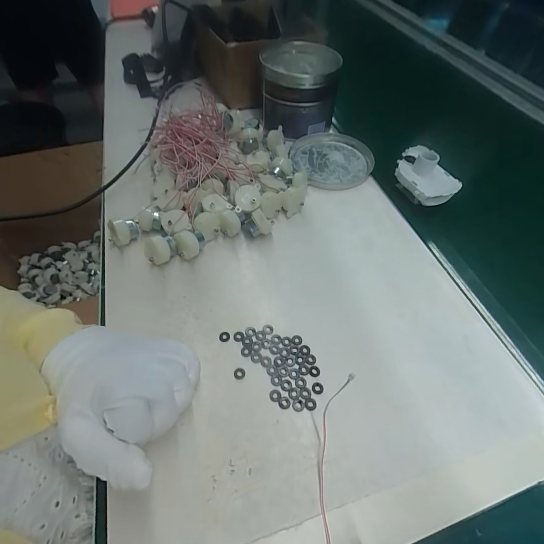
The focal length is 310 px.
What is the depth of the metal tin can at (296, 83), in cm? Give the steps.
Endpoints: (298, 40), (298, 138)
Physical span ≈ 16.8 cm
Span in the image = 138 - 40 = 98 px
Distance from the camera = focal length · physical span / span in the image = 310 · 16.8 / 98 = 53.1 cm
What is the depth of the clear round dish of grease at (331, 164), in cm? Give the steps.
Endpoints: (290, 158), (374, 159)
Physical span ≈ 13.5 cm
Span in the image = √((374 - 290)² + (159 - 158)²) = 84 px
Distance from the camera = focal length · physical span / span in the image = 310 · 13.5 / 84 = 49.8 cm
